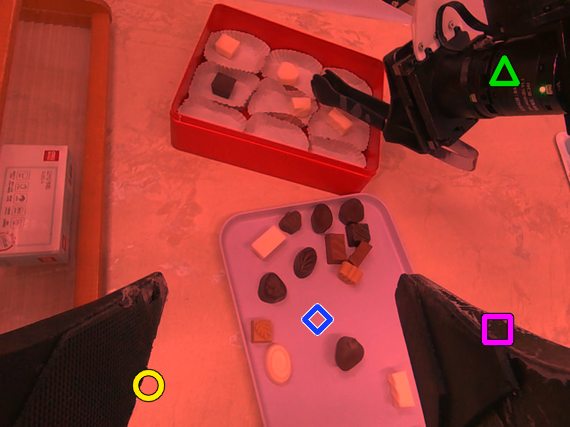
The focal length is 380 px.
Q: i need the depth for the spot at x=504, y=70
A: That's 10.3 inches.
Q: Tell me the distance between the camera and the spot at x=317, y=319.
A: The camera is 16.4 inches from the spot at x=317, y=319.
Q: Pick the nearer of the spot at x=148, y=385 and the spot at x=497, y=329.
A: The spot at x=497, y=329 is closer to the camera.
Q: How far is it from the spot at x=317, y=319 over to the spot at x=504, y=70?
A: About 11.5 inches.
